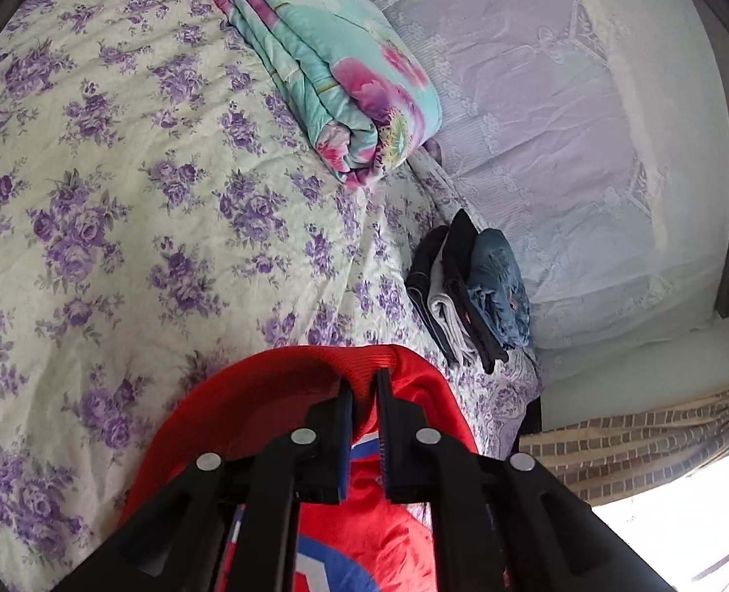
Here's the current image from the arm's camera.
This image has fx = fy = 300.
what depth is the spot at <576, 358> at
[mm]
around 950 mm
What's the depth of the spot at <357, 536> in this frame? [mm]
around 259 mm
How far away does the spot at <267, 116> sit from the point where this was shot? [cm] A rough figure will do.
around 29 cm
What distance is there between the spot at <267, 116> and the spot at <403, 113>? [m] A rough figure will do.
around 0.19 m
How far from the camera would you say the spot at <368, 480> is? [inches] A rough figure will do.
around 11 in
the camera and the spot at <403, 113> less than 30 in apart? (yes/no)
yes
